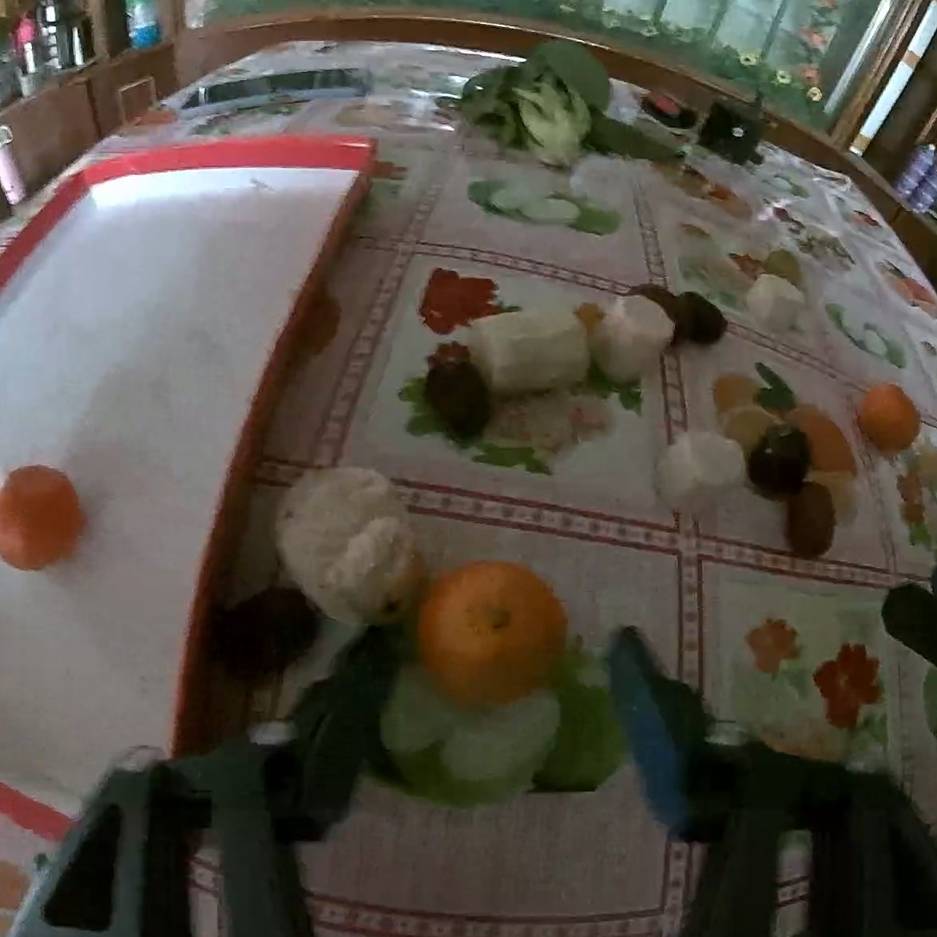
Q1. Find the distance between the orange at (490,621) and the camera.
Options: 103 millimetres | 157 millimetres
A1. 103 millimetres

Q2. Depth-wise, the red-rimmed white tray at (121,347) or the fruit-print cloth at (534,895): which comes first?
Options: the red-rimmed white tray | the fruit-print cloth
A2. the fruit-print cloth

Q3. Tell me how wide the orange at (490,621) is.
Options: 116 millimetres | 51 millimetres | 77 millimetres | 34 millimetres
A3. 34 millimetres

